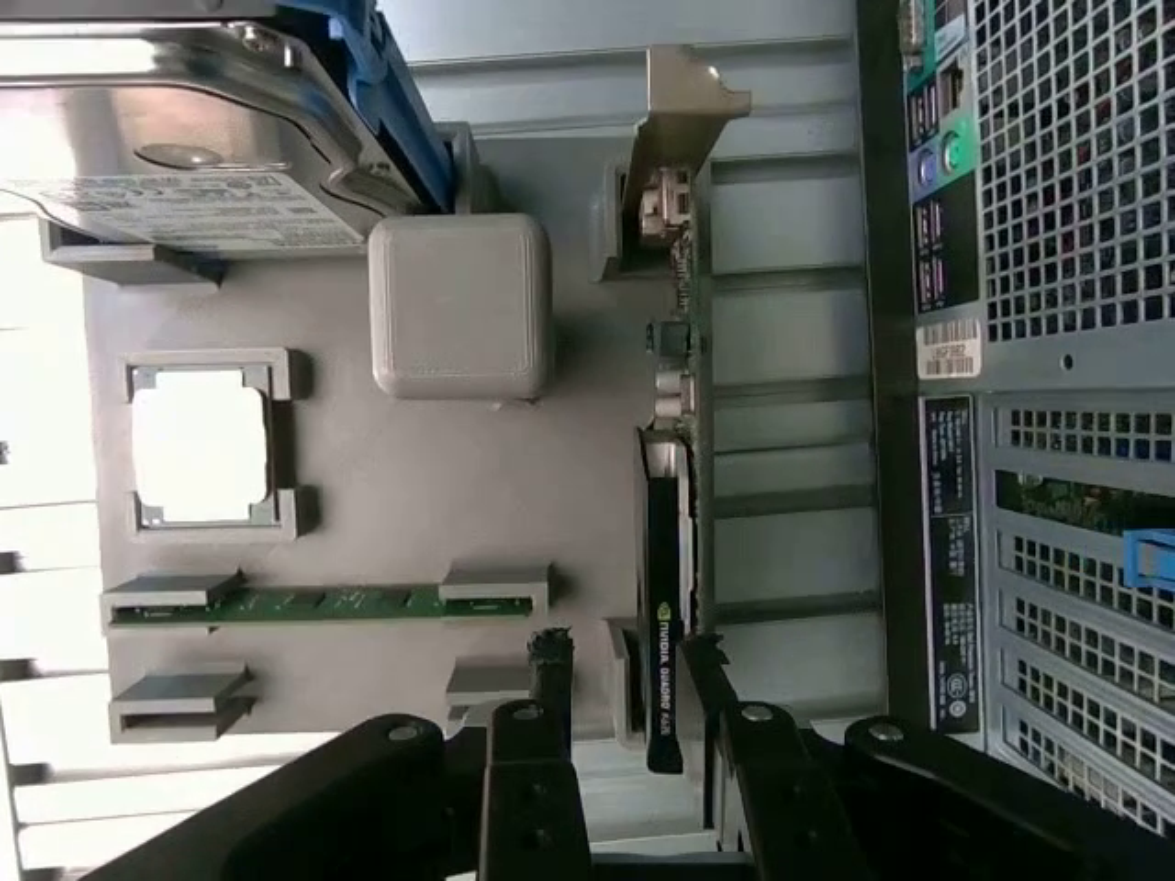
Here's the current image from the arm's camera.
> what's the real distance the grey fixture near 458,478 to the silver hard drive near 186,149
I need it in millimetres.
139 mm
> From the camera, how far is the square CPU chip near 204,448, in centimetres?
The camera is 23.7 cm from the square CPU chip near 204,448.
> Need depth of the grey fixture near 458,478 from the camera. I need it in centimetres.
Roughly 25.6 cm.
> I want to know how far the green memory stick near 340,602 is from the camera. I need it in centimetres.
Approximately 24.1 cm.
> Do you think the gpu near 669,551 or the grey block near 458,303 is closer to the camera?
It looks like the grey block is nearer.
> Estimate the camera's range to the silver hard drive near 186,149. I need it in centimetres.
13.8 cm from the camera.
